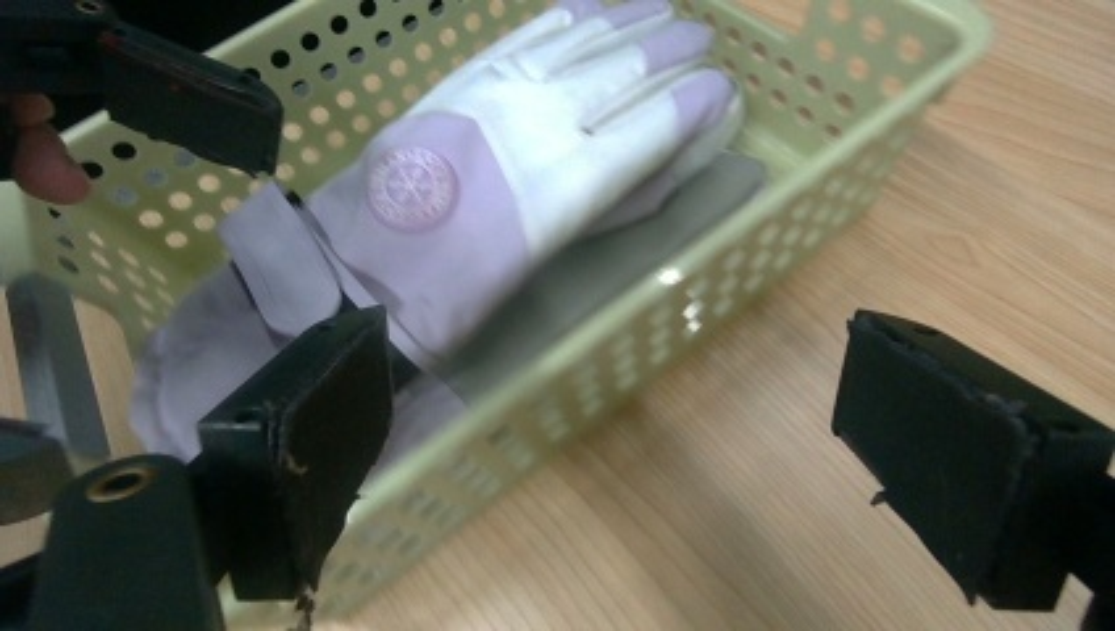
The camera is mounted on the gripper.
Query: Getting the round logo at x=411, y=190 to the glove at x=582, y=116 means moving it which way on screen, right or left?
Result: Right
Query: Is the round logo at x=411, y=190 too wide to fit in the gripper, which opens to 66 millimetres? (Y/N)
Result: N
